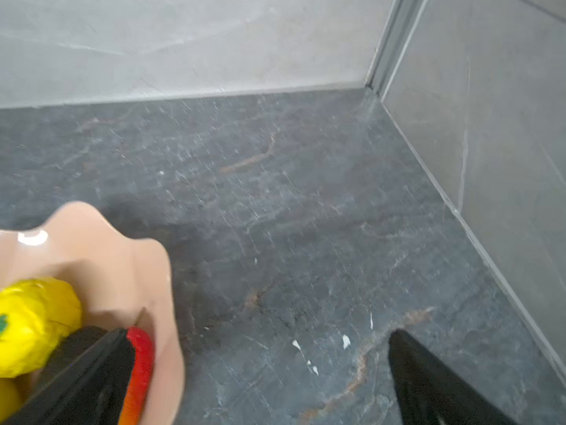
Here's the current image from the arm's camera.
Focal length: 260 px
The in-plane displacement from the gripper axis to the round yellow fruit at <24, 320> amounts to 16.7 cm to the left and 7.5 cm down.
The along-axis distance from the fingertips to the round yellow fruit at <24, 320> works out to 6.8 cm.
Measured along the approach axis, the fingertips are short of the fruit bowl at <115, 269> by 12.6 cm.
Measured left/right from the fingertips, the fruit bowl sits 13.3 cm to the left.
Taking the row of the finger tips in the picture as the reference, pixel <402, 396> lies below it.
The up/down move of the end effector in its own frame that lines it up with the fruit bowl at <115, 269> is 8.5 cm down.
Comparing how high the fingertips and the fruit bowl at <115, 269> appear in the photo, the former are lower.
